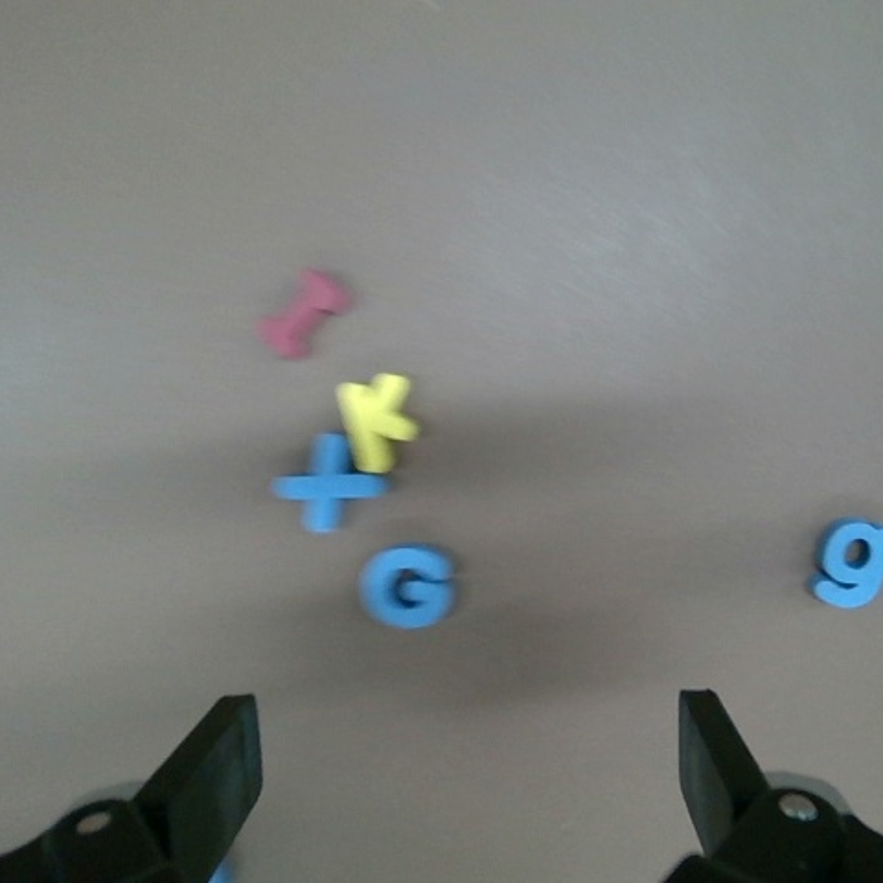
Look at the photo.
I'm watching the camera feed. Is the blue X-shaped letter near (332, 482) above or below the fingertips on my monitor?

In the photo, the blue X-shaped letter near (332, 482) is above the fingertips.

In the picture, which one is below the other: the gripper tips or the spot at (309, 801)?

In the picture, the spot at (309, 801) is below the gripper tips.

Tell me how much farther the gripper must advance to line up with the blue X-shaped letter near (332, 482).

10.7 centimeters in the pointing direction.

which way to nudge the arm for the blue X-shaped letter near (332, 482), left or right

Left for the blue X-shaped letter near (332, 482).

